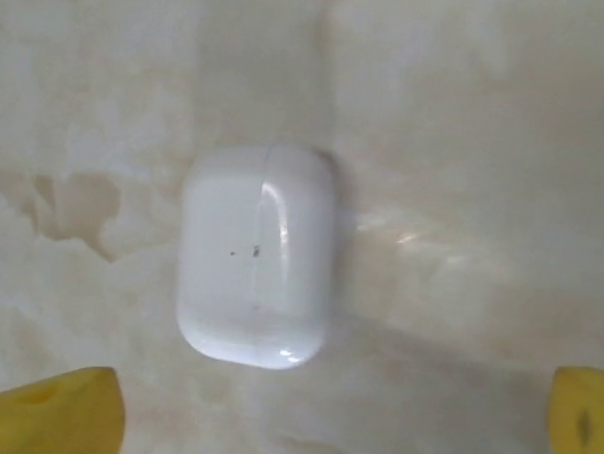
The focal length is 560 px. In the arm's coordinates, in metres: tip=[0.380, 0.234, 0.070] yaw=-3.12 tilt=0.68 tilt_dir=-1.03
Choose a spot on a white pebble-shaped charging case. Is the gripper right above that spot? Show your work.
White pebble-shaped charging case: pixel (258, 205)
Spot straight below the gripper: (414, 345)
Offset right in the image ≈ -0.034 m
Offset up in the image ≈ 0.036 m
Image right, in the arm's axes = (cos(yaw), sin(yaw)) = (cos(-3.12), sin(-3.12)) = (-1.000, -0.022)
Image up, in the arm's axes = (-sin(yaw), cos(yaw)) = (0.022, -1.000)
Move = offset right · image right + offset up · image up = -0.034 · (-1.000, -0.022) + 0.036 · (0.022, -1.000) = (0.035, -0.035) m
Target = tip + move = (0.380, 0.234) + (0.035, -0.035) = (0.415, 0.199) m
Distance to move = √(0.035² + (-0.035)²) = 0.049 m
Lined up (within 0.02 m)? 0.049 ≥ 0.02, so no
